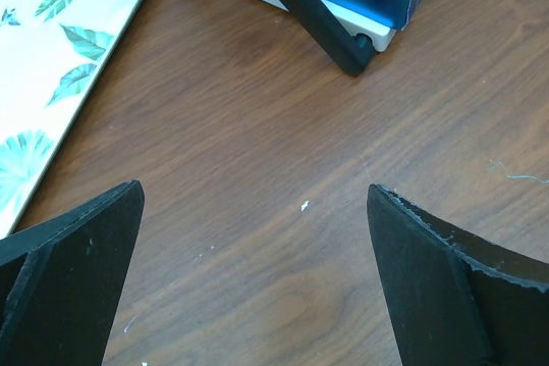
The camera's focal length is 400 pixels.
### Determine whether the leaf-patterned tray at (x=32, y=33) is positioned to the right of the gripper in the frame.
no

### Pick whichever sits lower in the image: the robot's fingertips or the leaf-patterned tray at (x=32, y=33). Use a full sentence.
The robot's fingertips are lower in the image.

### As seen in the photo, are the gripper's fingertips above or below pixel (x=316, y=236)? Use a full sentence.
In the photo, the gripper's fingertips are above pixel (x=316, y=236).

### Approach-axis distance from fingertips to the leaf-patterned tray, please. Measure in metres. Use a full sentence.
The axial distance from the jaws to the leaf-patterned tray is 0.239 metres.

